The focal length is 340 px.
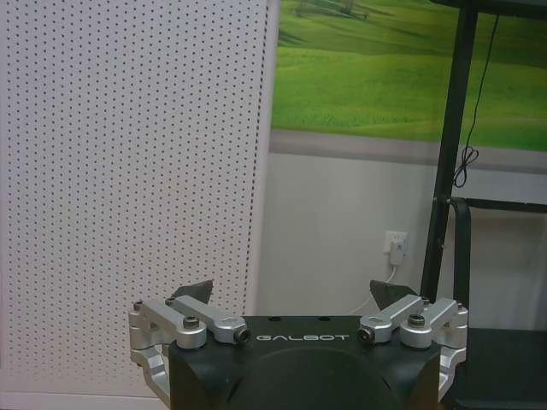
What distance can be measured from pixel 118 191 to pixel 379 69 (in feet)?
3.222

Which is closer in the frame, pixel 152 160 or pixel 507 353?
pixel 152 160

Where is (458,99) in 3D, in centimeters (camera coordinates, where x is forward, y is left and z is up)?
(108.7, -59.9, 35.9)

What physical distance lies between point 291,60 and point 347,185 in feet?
1.623

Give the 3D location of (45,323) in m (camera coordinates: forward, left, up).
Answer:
(0.731, 0.500, -0.249)

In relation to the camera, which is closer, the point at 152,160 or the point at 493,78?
the point at 152,160

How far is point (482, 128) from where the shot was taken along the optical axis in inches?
48.93

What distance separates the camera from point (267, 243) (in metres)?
1.260

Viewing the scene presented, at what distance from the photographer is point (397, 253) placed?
1259 millimetres

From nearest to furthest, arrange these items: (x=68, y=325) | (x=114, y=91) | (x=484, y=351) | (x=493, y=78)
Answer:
1. (x=114, y=91)
2. (x=68, y=325)
3. (x=484, y=351)
4. (x=493, y=78)

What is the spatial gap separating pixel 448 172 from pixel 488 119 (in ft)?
1.064

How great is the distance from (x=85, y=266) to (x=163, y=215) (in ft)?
0.671

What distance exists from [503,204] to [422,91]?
0.500 meters

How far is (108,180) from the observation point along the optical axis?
698 mm

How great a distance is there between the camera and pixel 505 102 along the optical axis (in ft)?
4.046

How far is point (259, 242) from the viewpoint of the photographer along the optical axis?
2.461 ft

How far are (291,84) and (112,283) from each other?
0.875 m

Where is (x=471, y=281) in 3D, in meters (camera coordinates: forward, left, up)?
(1.316, -0.775, -0.283)

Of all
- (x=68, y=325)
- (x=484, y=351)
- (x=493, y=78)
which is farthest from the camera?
(x=493, y=78)

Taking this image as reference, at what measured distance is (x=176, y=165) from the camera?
700 millimetres

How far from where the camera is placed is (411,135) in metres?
1.238

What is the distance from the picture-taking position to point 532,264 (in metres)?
1.315

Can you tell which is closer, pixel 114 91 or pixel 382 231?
pixel 114 91
